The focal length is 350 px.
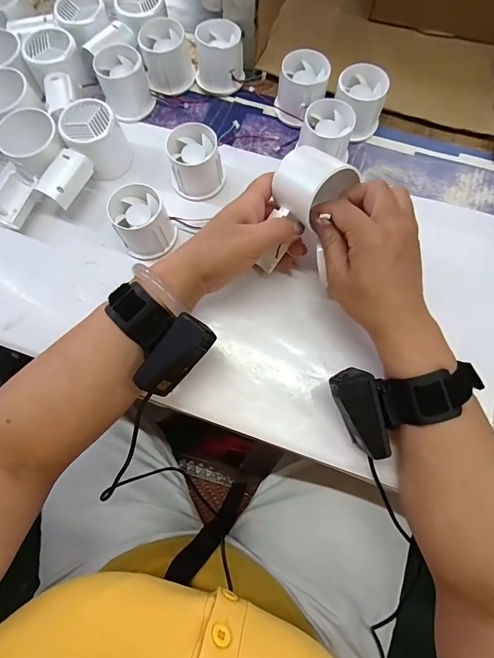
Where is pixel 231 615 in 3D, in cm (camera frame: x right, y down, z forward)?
(-1.0, 18.9, 22.8)

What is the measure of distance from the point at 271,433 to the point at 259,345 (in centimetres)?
8.2

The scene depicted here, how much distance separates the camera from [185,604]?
8.95 inches

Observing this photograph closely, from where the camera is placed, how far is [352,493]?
0.423 meters

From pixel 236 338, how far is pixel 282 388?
6.6 cm

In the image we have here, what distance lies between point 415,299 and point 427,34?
0.419 m

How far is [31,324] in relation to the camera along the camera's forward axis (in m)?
0.346

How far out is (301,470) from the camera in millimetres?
451

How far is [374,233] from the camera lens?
0.829 ft

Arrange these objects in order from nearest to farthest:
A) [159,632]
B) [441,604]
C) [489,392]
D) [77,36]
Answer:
[159,632] < [441,604] < [489,392] < [77,36]

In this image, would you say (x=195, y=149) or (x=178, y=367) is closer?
(x=178, y=367)

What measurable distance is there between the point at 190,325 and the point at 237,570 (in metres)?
0.268

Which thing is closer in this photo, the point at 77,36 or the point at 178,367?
the point at 178,367

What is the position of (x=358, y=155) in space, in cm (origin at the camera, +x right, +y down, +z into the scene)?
(12.5, -19.7, 39.2)

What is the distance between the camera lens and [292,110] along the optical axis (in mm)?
385

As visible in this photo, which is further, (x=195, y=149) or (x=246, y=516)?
(x=246, y=516)

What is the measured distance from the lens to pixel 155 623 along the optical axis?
0.692 feet

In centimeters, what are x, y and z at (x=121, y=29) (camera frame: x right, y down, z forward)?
(-14.2, -33.7, 38.9)

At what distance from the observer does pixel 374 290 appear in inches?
10.09

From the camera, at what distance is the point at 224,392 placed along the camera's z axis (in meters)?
0.324

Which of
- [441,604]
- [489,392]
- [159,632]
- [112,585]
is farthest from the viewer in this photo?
[489,392]

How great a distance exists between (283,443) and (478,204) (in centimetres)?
32.0

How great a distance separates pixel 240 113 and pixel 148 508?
510mm
